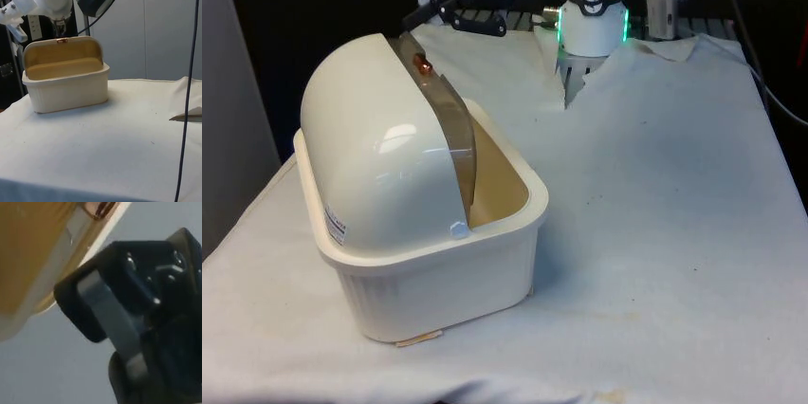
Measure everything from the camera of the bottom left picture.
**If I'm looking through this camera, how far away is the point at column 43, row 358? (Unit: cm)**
Its depth is about 143.5 cm.

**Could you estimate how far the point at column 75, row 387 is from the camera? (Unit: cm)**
Somewhere near 144.0 cm.

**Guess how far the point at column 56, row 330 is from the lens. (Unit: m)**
Approximately 1.420 m.

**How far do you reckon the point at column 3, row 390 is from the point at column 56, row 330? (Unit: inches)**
roughly 9.0 in

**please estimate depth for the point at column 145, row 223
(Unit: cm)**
Maybe 107.7 cm.

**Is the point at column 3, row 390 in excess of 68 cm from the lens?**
yep

